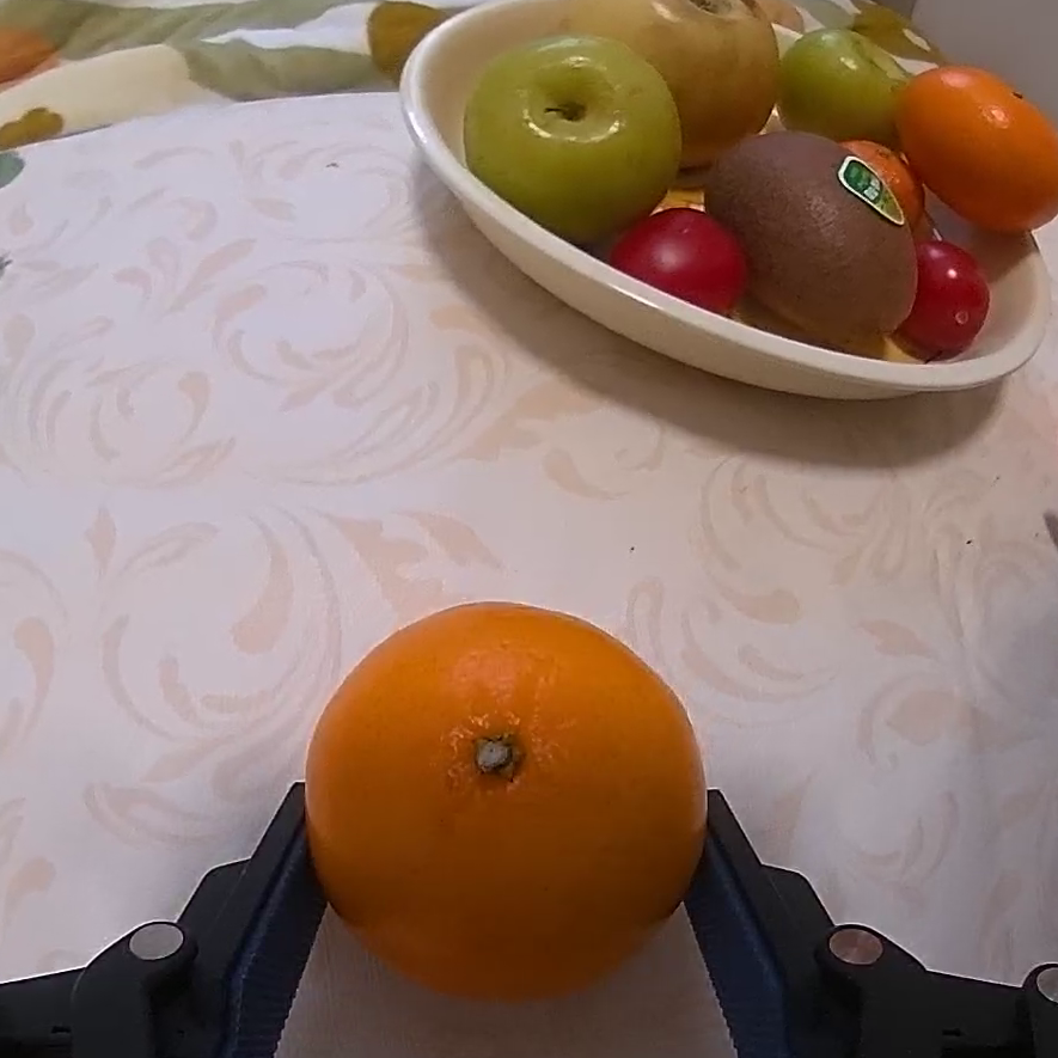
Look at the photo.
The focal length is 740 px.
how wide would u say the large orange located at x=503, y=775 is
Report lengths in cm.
Roughly 5.3cm.
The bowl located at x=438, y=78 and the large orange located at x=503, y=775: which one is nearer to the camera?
The large orange.
